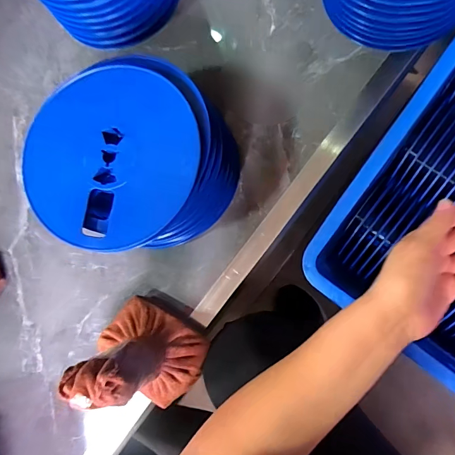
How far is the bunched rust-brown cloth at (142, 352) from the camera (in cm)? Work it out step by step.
Opposite edges: (164, 306), (72, 408)
True span ≈ 13.8 cm
Span in pixels = sqrt((164 - 72)^2 + (408 - 306)^2) = 137 px
Focal length ≈ 380 px
Depth = focal length * true span / span in pixels = 380 * 13.8 / 137 = 38.3 cm
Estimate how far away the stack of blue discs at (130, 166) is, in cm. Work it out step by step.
Opposite edges: (22, 154), (239, 154)
True span ≈ 22.7 cm
Span in pixels = 239 - 22 = 217 px
Depth = focal length * true span / span in pixels = 380 * 22.7 / 217 = 39.8 cm
